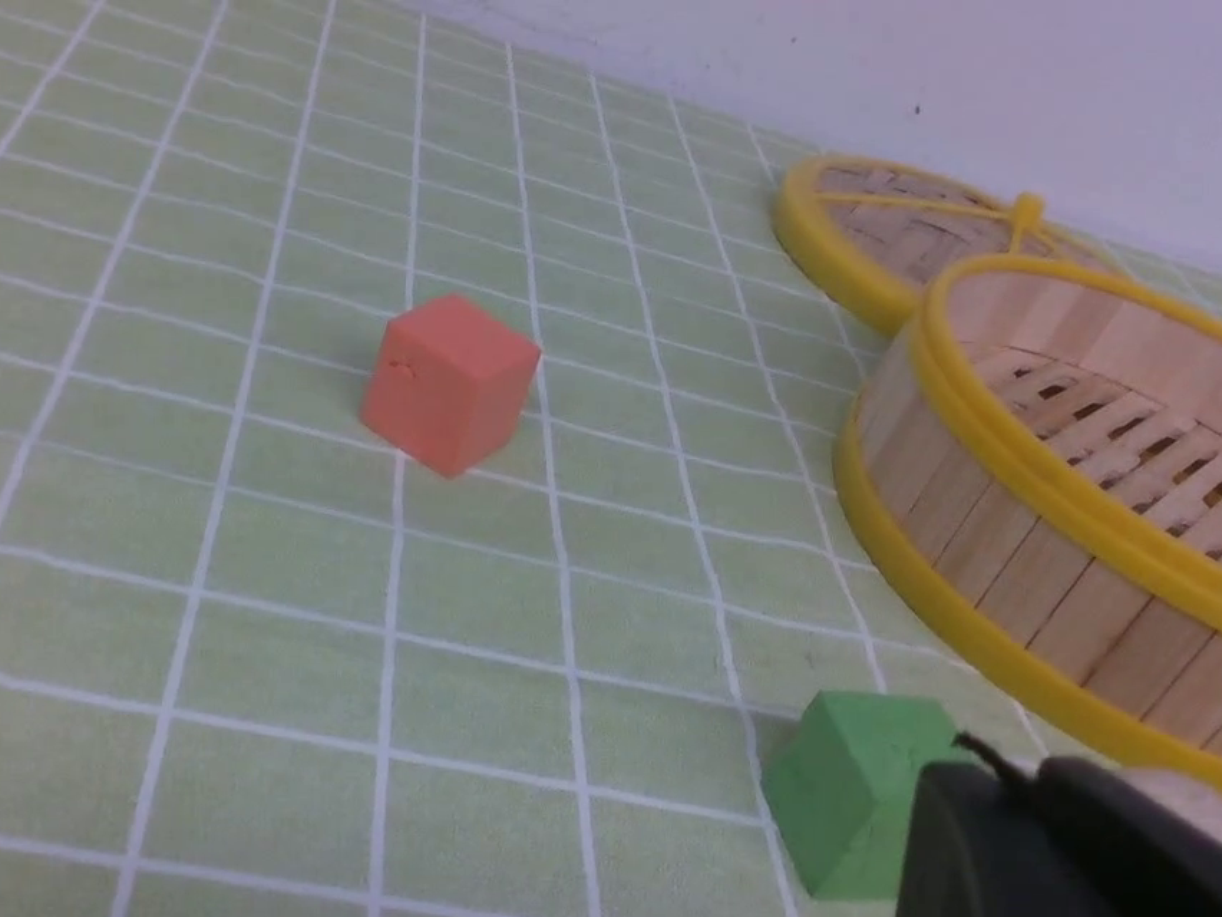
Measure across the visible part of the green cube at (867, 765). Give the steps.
Actual size ≈ 5.2 cm
Edge pixels: (799, 881), (908, 697)
Size in pixels = √((908 - 799)² + (881 - 697)²) = 214 px
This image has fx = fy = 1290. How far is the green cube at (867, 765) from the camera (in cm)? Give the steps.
Depth = focal length · actual size / size in pixels = 1290 · 5.2 / 214 = 31.3 cm
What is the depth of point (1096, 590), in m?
0.37
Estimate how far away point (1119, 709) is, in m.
0.38
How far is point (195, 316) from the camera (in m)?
0.41
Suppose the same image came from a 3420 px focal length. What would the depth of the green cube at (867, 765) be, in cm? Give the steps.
Depth = focal length · actual size / size in pixels = 3420 · 5.2 / 214 = 83.1 cm
